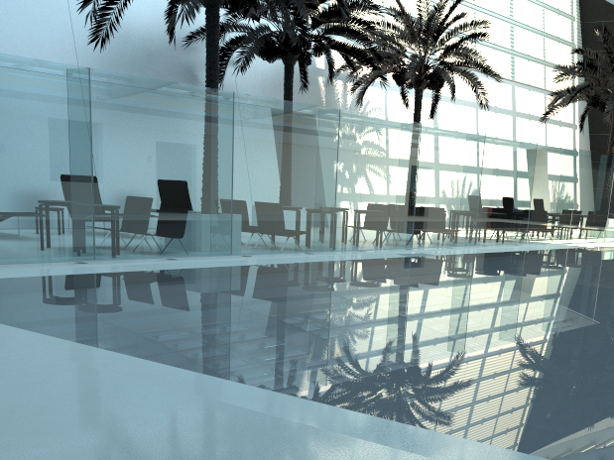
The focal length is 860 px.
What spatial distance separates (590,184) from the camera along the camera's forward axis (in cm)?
2705

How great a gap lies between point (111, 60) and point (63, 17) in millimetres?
1354

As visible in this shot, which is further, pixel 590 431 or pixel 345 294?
pixel 345 294

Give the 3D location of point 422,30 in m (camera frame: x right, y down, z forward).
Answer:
(3.31, -5.51, 26.64)

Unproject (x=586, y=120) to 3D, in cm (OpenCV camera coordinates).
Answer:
(1337, -511, 4322)

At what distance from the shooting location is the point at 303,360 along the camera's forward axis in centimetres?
680

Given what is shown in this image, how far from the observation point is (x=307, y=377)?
20.3 feet

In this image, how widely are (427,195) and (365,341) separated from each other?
12600 mm

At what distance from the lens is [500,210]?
2280 cm

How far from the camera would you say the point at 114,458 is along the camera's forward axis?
4.02m

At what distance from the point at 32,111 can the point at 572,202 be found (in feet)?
58.8

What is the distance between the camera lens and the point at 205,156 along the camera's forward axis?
14.9m

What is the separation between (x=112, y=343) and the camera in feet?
23.4

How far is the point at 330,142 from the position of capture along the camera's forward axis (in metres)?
17.3

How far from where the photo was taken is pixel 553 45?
135 feet

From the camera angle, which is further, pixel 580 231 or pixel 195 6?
pixel 580 231

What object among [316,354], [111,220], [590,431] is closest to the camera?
[590,431]

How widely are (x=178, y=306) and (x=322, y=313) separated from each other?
60.7 inches

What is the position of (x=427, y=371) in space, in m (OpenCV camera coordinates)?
(0.92, 1.06, 6.61)

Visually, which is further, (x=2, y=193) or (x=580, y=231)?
(x=580, y=231)

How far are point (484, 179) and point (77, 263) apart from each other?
12.1m

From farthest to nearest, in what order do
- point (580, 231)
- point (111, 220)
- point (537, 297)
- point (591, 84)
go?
point (591, 84), point (580, 231), point (111, 220), point (537, 297)

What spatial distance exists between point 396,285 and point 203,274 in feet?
9.05
